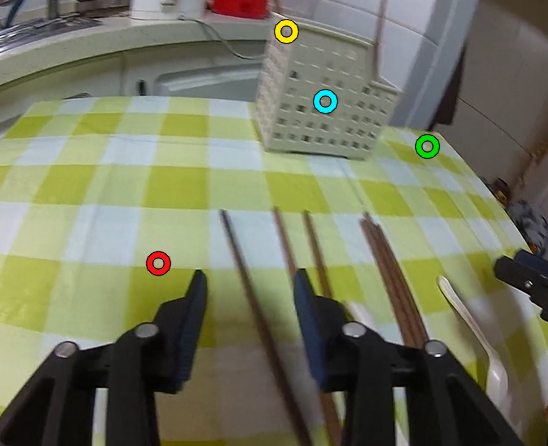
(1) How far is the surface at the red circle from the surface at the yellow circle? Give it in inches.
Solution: 9.0 inches.
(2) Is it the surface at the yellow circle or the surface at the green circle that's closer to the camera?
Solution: The surface at the yellow circle.
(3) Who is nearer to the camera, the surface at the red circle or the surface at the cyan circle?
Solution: The surface at the red circle.
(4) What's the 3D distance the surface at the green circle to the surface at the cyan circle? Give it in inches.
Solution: 12.2 inches.
